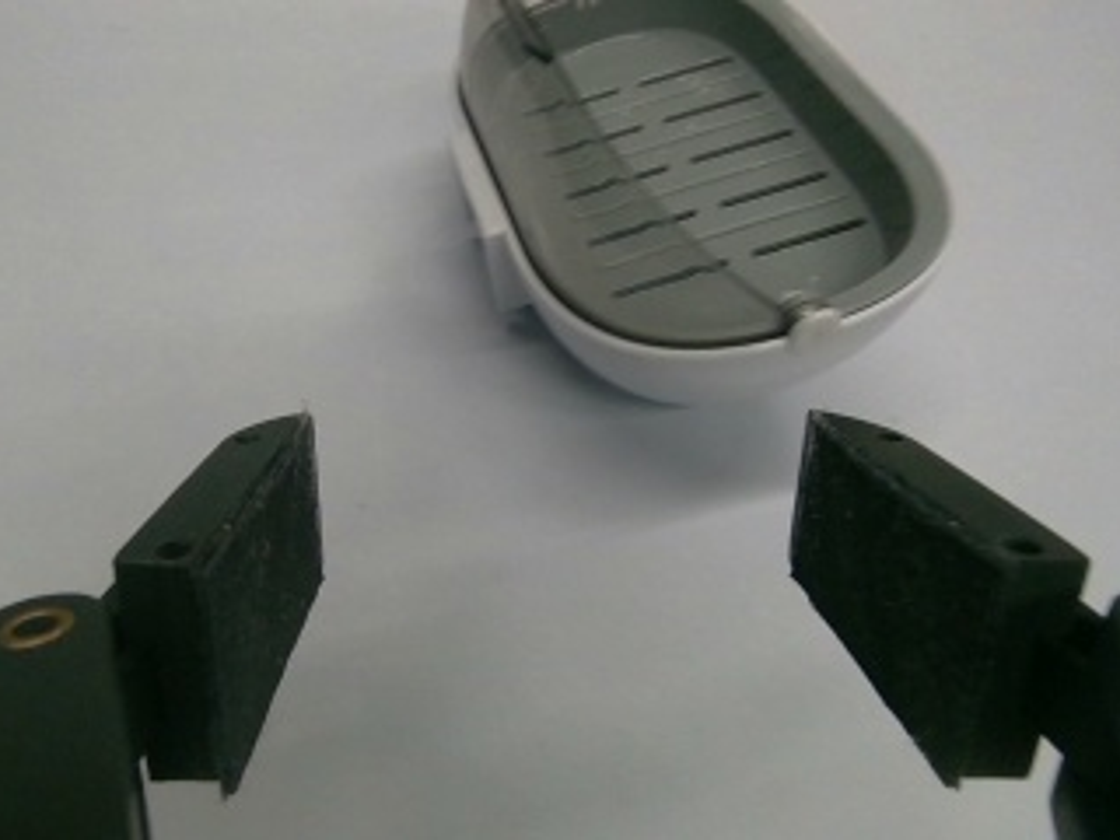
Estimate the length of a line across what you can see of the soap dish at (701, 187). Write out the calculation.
Real span ≈ 9.6 cm
Opposite edges: (470, 203), (950, 203)
Span in the image = 950 − 470 = 480 px
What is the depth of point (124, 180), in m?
0.201
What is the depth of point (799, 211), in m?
0.165
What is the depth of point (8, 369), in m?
0.161
